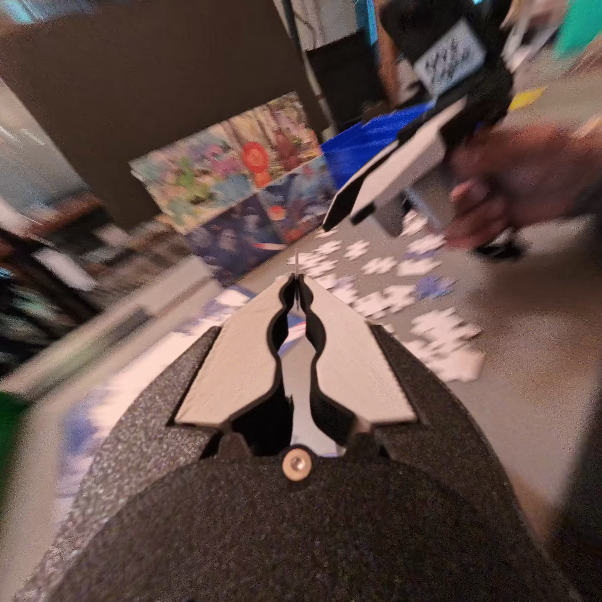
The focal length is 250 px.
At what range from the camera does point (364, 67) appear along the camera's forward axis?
4.197ft

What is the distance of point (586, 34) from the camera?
818 mm

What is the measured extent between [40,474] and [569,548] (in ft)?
1.498

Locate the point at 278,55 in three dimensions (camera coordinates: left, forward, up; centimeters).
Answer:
(4.1, 45.8, 44.5)

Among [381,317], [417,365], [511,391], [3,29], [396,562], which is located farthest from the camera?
[3,29]

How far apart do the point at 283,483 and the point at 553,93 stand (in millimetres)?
1001

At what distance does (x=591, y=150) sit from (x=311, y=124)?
43.7 centimetres

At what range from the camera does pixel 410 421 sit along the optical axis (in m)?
0.064

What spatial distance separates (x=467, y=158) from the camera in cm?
16.5

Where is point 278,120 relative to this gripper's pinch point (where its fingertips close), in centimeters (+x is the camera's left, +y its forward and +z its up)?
(3.8, 28.5, 29.9)

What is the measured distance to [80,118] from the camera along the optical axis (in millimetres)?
369

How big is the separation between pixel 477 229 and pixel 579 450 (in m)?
0.157

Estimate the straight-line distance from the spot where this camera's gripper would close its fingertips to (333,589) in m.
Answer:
0.129

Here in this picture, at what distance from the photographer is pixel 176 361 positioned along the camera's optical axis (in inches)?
3.17

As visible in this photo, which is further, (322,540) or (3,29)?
(3,29)

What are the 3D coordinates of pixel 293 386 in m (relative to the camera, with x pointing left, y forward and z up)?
(0.007, 0.248, -0.084)

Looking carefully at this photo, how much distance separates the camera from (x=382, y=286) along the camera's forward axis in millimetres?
309

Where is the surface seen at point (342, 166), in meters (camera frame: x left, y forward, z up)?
(-0.085, 0.518, 0.275)

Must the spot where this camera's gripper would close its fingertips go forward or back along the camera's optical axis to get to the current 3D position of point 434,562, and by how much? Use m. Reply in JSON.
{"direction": "back", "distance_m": 0.113}

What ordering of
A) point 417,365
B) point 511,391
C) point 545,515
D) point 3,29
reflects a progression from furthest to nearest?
point 3,29
point 511,391
point 545,515
point 417,365

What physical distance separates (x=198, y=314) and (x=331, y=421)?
0.389 m

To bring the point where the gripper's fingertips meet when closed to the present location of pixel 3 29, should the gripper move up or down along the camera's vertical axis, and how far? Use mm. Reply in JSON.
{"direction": "up", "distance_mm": 348}

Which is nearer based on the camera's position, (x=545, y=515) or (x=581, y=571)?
(x=581, y=571)

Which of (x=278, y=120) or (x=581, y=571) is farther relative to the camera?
(x=278, y=120)

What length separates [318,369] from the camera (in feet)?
0.254

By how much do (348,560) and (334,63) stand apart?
5.474ft

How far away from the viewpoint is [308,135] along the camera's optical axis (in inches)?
18.26
